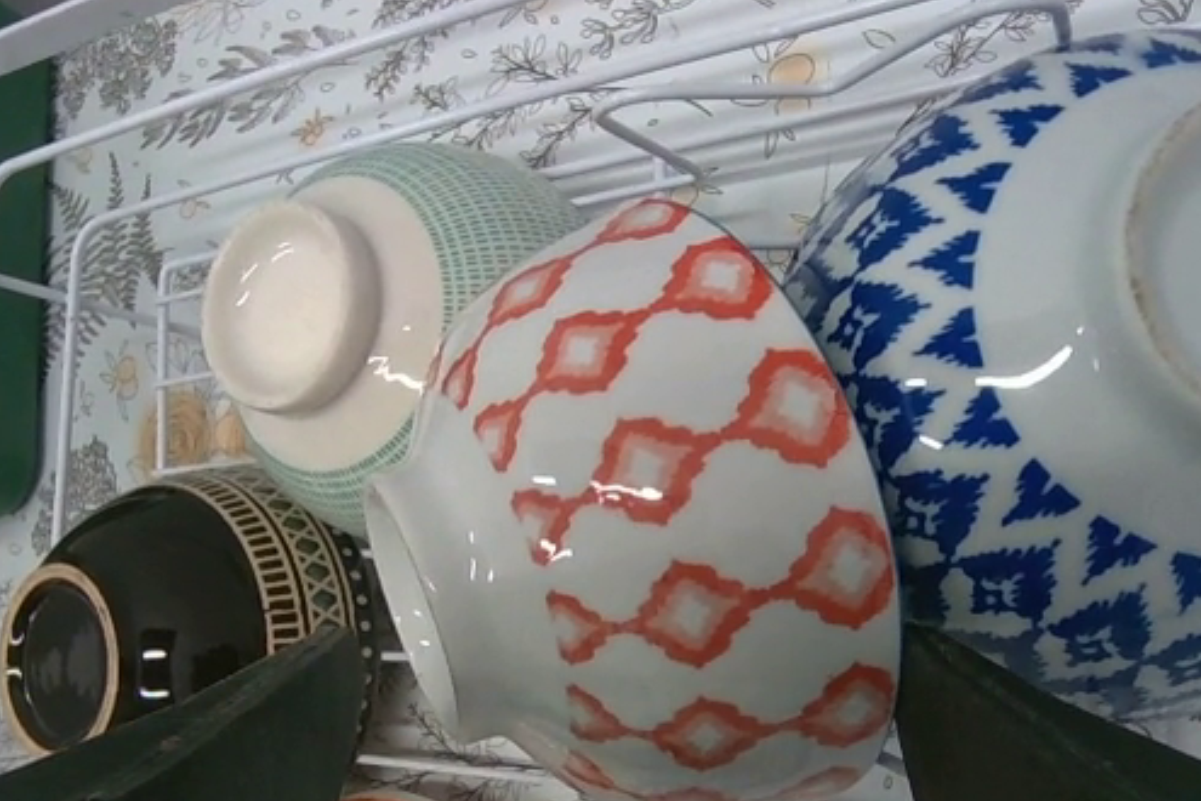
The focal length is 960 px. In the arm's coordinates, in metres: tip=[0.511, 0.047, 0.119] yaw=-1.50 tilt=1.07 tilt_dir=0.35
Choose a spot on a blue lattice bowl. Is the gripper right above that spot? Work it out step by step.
Blue lattice bowl: pixel (1105, 304)
Where the gripper would land: (625, 650)
Offset right in the picture ≈ 0.070 m
Offset up in the picture ≈ 0.042 m
Picture right, in the arm's axes = (cos(yaw), sin(yaw)) = (cos(-1.50), sin(-1.50)) = (0.071, -0.997)
Picture up, in the arm's axes = (-sin(yaw), cos(yaw)) = (0.997, 0.071)
Move = offset right × picture right + offset up × picture up = 0.070 × (0.071, -0.997) + 0.042 × (0.997, 0.071) = (0.047, -0.067) m
Goal = tip + move = (0.511, 0.047) + (0.047, -0.067) = (0.558, -0.020) m
Length of the move = √(0.047² + (-0.067)²) = 0.082 m
Lined up (within 0.02 m)? 0.082 ≥ 0.02, so no
